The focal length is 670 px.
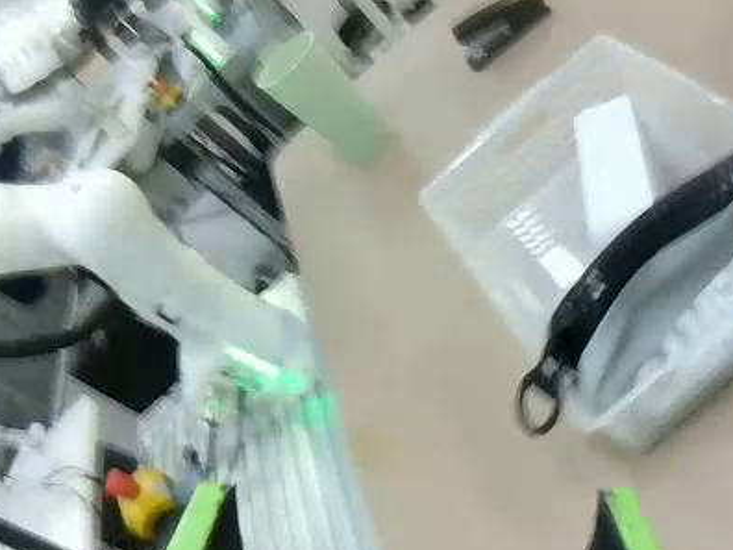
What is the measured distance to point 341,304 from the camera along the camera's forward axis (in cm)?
69.5

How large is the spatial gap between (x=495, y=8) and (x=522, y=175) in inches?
10.40

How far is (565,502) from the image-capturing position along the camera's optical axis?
1.308 feet

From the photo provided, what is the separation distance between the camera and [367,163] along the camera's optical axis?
813 mm

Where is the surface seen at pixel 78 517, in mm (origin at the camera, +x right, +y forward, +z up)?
(-491, 1014, -409)

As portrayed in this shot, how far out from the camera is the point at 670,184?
0.463m

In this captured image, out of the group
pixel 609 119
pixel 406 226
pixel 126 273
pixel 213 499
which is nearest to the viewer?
pixel 213 499

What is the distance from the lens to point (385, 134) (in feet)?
2.694

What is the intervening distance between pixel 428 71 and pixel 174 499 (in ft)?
2.414

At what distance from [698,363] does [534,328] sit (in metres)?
0.140

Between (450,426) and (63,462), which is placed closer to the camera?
(450,426)

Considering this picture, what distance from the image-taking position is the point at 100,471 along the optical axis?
1.151 metres

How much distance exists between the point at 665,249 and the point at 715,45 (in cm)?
27.3

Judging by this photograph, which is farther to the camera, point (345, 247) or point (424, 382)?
point (345, 247)

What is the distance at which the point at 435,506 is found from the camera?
0.471 meters

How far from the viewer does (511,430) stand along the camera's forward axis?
1.515 ft

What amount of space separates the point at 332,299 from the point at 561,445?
0.346m

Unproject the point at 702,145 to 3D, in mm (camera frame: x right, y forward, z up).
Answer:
(251, 453, 99)

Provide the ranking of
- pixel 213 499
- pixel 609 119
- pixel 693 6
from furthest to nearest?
pixel 693 6, pixel 609 119, pixel 213 499

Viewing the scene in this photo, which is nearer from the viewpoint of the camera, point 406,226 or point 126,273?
point 406,226

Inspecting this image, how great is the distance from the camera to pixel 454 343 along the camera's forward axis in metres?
0.551

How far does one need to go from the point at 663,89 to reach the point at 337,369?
1.273ft

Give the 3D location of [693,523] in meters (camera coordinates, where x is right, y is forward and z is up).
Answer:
(0.187, 0.333, -0.141)
